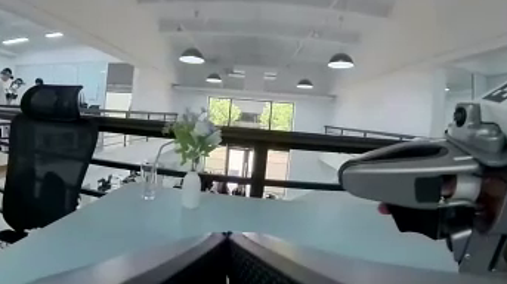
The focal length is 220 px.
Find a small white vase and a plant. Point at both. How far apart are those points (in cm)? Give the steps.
Small white vase: pixel (189, 184), depth ≈ 71.4 cm
Plant: pixel (197, 136), depth ≈ 66.8 cm
Gap across the image ≈ 16.5 cm
Depth gap = 71.4 − 66.8 = 4.6 cm
Straight-line distance = √(gap across the image² + depth gap²) = √(16.5² + 4.6²) = 17.1 cm
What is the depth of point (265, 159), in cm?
96.0
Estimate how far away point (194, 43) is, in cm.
628.3
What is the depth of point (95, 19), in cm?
338.9
